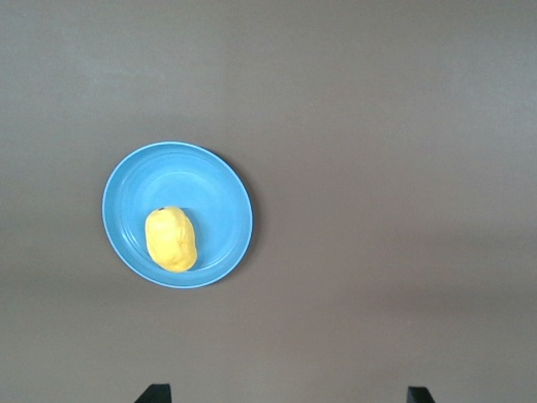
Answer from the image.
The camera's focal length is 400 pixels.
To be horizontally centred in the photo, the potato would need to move right.
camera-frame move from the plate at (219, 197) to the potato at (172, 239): 5.2 centimetres left, 5.7 centimetres down and 3.0 centimetres back
